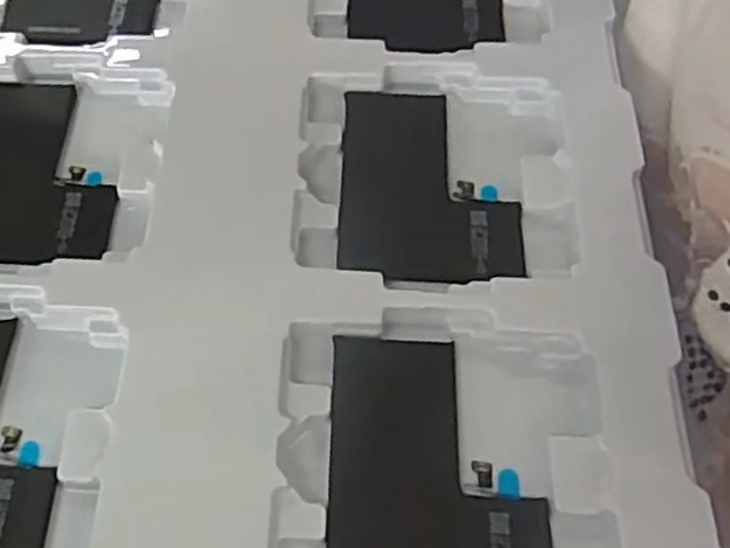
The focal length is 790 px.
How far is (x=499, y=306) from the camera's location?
0.247m

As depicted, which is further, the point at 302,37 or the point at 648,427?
the point at 302,37

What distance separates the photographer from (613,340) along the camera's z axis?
0.244 m

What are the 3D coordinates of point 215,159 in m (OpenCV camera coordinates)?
(-0.053, -0.040, 0.269)

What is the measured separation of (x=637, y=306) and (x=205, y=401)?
0.437 ft

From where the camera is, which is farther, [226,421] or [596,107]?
[596,107]

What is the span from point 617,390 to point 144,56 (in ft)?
0.661

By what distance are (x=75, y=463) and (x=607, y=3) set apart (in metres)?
0.253

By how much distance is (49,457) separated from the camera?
0.738ft

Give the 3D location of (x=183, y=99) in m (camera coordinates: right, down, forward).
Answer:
(-0.067, -0.064, 0.281)

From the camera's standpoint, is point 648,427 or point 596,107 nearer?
point 648,427

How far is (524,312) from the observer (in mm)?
246

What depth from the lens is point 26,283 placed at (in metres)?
0.241

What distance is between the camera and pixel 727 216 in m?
0.242

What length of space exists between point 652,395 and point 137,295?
0.510ft

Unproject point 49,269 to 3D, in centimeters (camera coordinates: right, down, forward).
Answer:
(-10.2, -0.1, 24.4)

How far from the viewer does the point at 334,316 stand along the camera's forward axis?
24.2cm

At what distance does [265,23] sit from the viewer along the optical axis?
298 mm

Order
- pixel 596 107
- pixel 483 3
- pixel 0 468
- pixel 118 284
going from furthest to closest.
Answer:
pixel 483 3 > pixel 596 107 > pixel 118 284 > pixel 0 468

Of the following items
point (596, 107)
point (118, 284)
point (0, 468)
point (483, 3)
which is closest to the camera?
point (0, 468)

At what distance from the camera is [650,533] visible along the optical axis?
21.7 cm

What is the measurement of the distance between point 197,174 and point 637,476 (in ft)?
0.538

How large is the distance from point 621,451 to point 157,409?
0.131m
